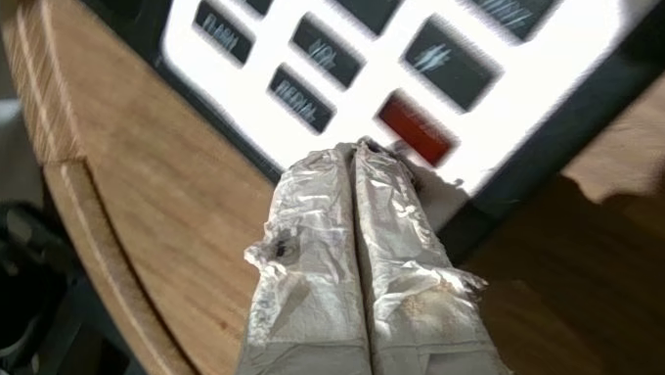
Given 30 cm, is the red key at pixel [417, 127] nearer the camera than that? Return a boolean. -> true
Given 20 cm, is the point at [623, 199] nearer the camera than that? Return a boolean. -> true
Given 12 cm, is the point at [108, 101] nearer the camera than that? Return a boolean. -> false
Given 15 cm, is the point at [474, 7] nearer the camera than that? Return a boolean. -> true
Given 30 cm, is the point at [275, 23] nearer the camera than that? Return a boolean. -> true
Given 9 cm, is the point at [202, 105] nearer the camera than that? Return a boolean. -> false
